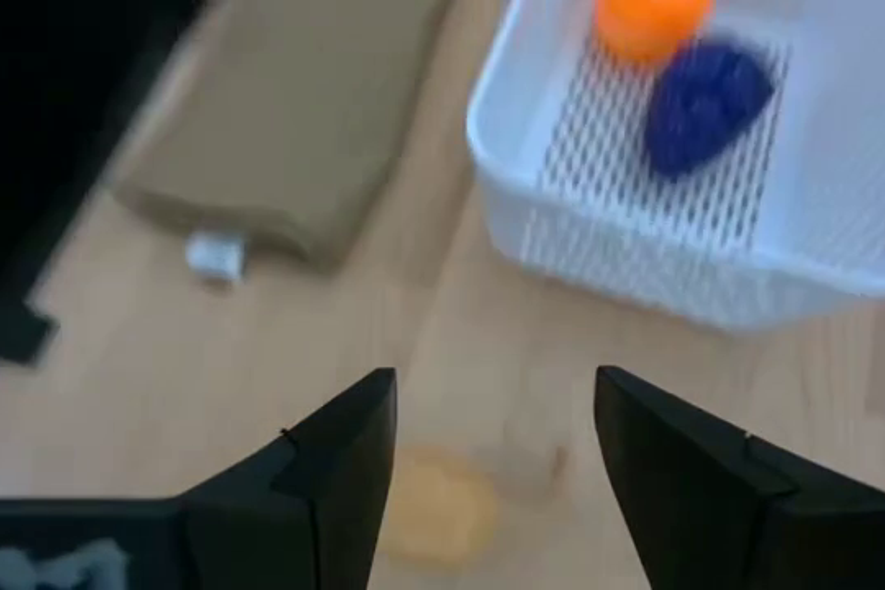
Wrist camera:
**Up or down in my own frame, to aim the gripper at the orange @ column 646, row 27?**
It's up in the gripper's frame.

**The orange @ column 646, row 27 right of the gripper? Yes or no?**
Yes

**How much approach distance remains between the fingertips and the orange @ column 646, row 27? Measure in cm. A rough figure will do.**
18 centimeters from the fingertips.

